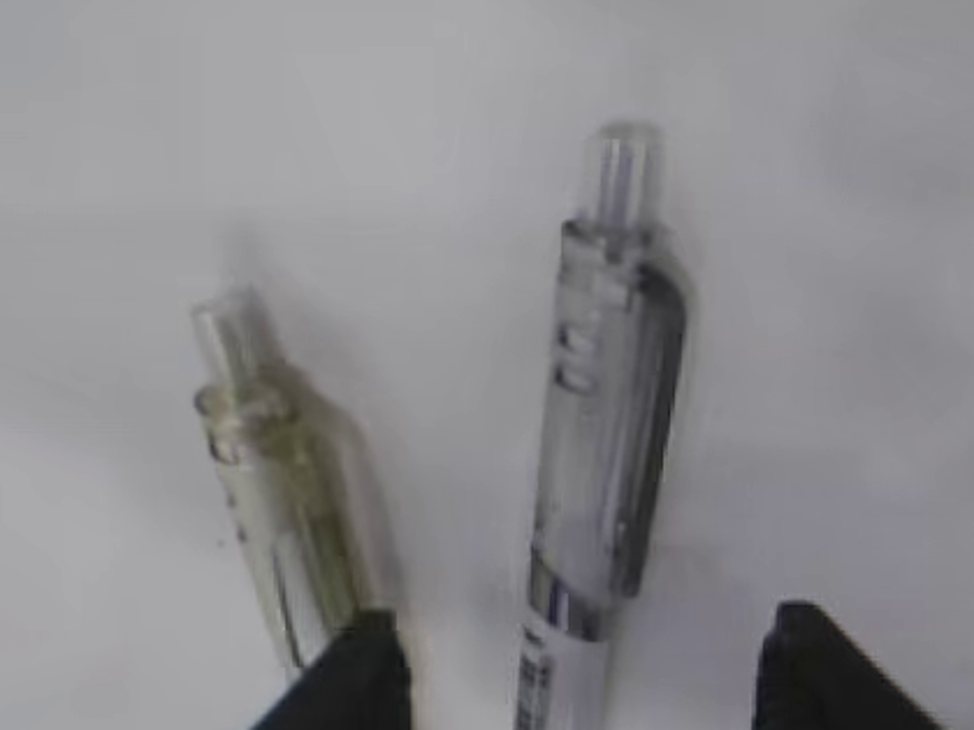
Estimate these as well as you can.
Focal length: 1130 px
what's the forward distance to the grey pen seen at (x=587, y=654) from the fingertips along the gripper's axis 21 millimeters.
